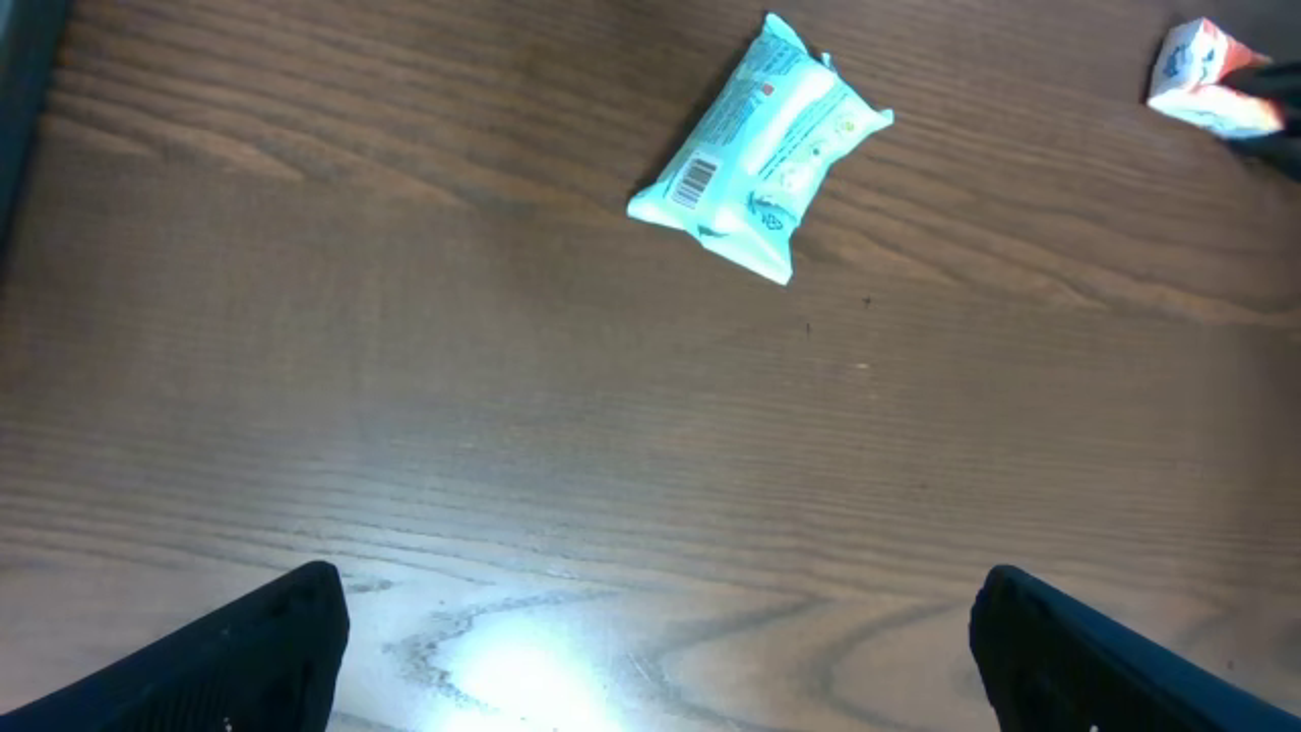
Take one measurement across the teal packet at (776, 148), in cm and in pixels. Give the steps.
Physical size ≈ 10.6 cm
Endpoints: (704, 247), (834, 70)
Size in pixels = √((834 − 704)² + (247 − 70)²) = 220 px
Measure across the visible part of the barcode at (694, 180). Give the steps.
Physical size ≈ 2.2 cm
Endpoints: (683, 203), (705, 160)
Size in pixels = √((705 − 683)² + (203 − 160)²) = 48 px
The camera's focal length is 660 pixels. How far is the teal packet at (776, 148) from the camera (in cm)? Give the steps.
Distance = focal length × physical size / size in pixels = 660 × 10.6 / 220 = 31.8 cm
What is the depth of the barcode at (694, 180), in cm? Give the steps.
Distance = focal length × physical size / size in pixels = 660 × 2.2 / 48 = 30.3 cm
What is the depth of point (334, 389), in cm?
30.6
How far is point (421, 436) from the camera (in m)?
0.314
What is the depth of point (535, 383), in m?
0.325
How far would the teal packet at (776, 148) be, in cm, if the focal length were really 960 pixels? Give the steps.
Distance = focal length × physical size / size in pixels = 960 × 10.6 / 220 = 46.3 cm
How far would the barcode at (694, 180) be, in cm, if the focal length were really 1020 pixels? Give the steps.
Distance = focal length × physical size / size in pixels = 1020 × 2.2 / 48 = 46.8 cm
